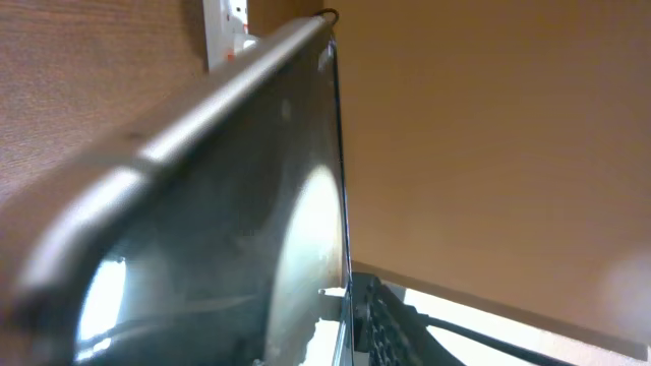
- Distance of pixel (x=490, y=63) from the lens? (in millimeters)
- Around 636 millimeters.
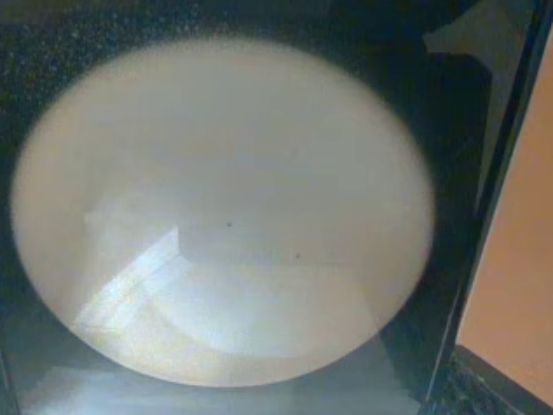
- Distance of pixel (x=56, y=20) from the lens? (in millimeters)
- Around 63 millimeters.
